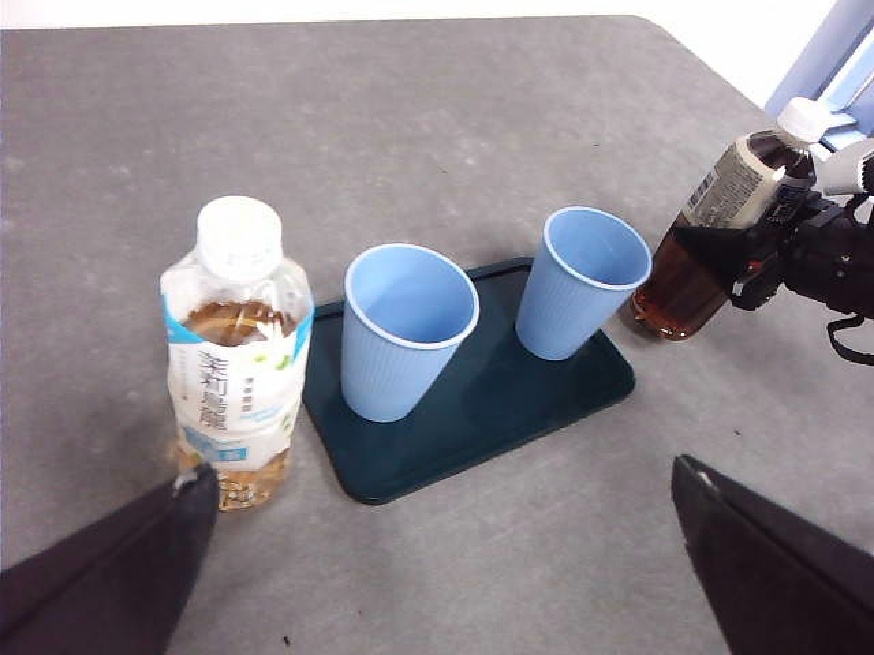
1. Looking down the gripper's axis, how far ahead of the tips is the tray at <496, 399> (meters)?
0.332
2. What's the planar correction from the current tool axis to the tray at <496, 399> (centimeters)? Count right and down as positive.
(3.8, 15.2)
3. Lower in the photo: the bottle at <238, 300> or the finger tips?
The finger tips
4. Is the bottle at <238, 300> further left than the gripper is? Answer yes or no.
Yes
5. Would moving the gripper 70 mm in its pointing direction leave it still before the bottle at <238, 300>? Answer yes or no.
Yes
